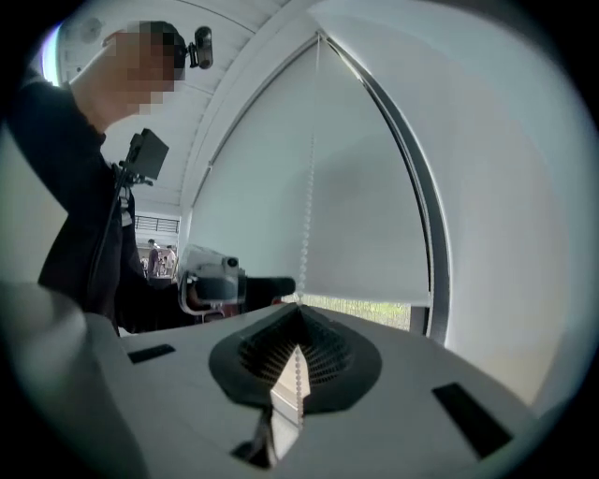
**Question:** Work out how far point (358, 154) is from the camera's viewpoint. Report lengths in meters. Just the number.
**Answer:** 0.312

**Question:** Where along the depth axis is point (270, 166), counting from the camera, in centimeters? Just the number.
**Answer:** 57.8

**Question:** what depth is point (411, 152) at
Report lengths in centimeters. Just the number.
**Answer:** 22.4

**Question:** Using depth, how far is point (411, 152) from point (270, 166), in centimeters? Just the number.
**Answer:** 52.2

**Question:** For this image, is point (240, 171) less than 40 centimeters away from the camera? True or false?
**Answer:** False.

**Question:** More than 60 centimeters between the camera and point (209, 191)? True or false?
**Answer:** True.

